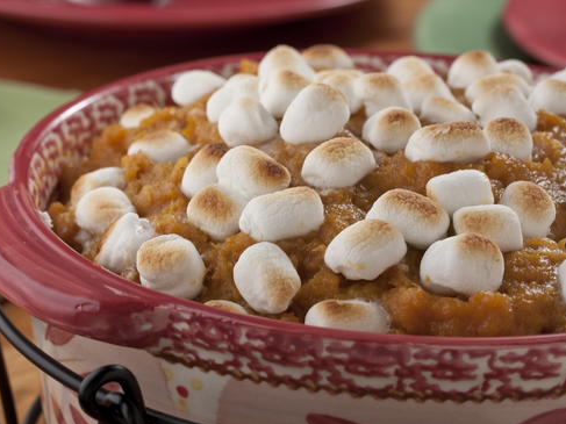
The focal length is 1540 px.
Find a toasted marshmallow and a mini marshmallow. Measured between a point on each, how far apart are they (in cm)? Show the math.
Toasted marshmallow: pixel (463, 265), depth: about 27.3 cm
Mini marshmallow: pixel (283, 214), depth: about 28.7 cm
Offset across the image: about 3.3 cm
Depth offset = 28.7 - 27.3 = 1.4 cm
Distance = sqrt(offset across the image^2 + depth offset^2) = sqrt(3.3^2 + 1.4^2) = 3.6 cm
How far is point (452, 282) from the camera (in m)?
0.28
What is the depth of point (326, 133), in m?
0.31
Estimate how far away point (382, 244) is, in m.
0.28
